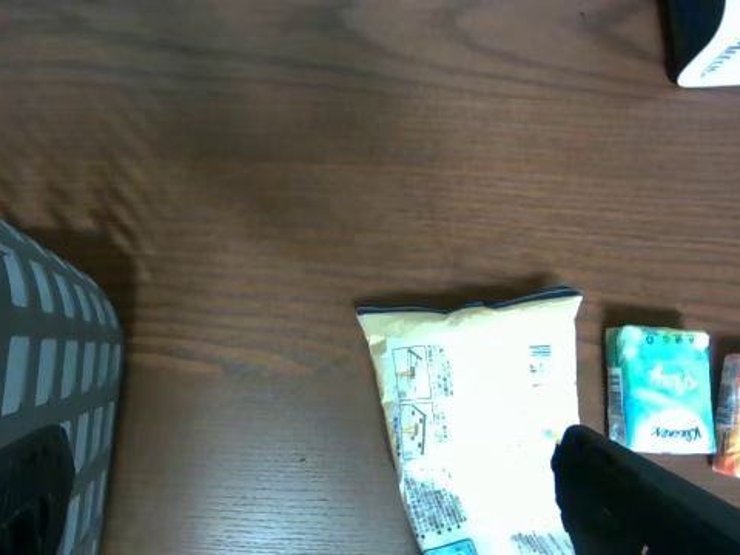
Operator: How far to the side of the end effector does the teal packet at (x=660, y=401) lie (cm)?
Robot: Right by 21cm
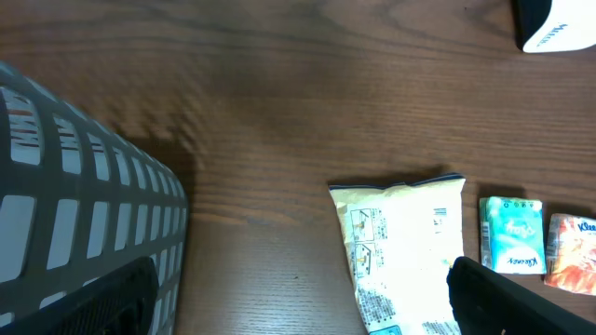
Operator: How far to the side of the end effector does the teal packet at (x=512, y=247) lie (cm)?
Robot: Right by 21cm
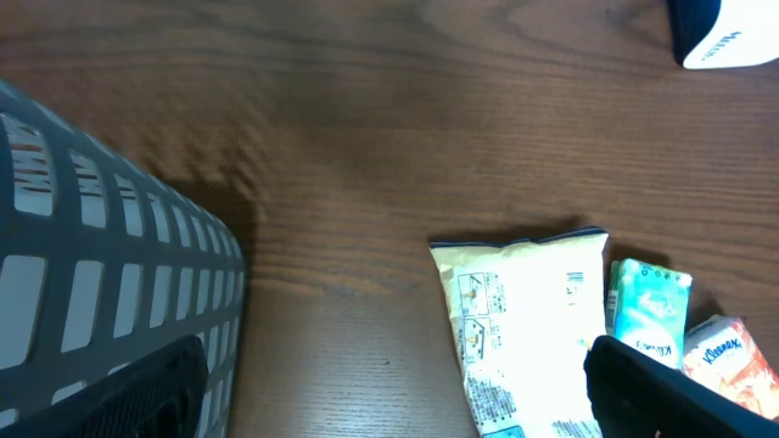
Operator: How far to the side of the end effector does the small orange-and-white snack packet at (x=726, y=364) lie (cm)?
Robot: Right by 25cm
